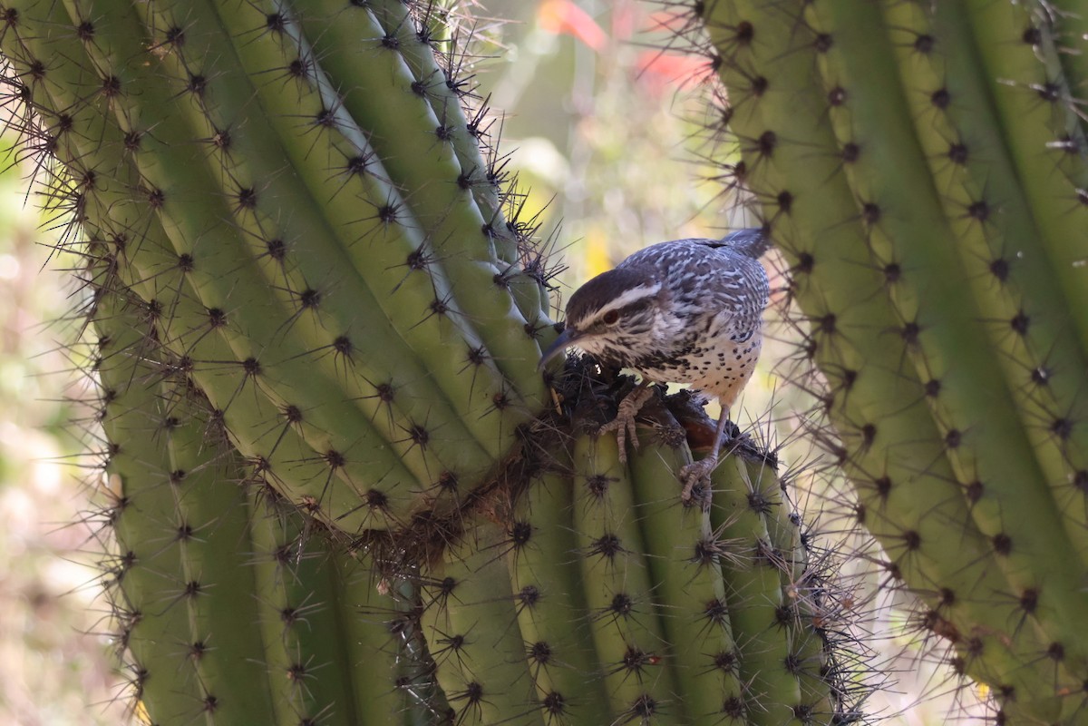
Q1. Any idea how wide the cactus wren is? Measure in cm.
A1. About 7.1 cm.

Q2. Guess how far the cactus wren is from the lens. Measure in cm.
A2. About 63.9 cm.

